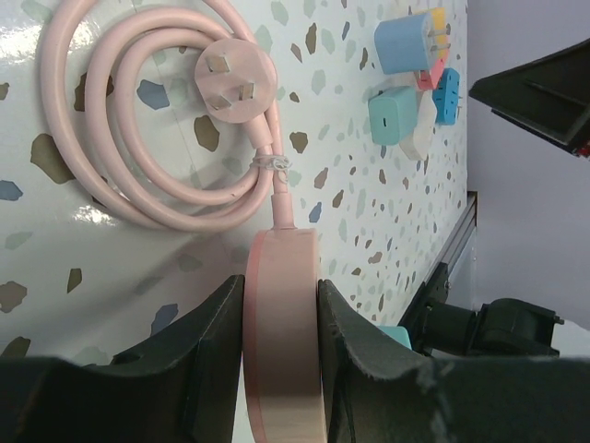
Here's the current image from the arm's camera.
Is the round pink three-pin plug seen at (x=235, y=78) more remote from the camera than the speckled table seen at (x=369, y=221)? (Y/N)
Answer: N
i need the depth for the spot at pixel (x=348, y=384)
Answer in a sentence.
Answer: I'd say 2.4 inches.
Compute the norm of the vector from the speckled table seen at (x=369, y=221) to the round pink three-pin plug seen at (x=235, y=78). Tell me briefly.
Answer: 8.5 inches or so.
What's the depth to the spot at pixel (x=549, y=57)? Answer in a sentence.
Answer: The camera is 9.2 inches from the spot at pixel (x=549, y=57).
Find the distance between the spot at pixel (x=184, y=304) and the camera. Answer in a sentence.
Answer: I'd say 7.4 inches.
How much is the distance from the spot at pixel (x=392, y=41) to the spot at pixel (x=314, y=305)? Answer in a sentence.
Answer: It's about 10.3 inches.
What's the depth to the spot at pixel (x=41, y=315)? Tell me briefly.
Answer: Around 5.3 inches.
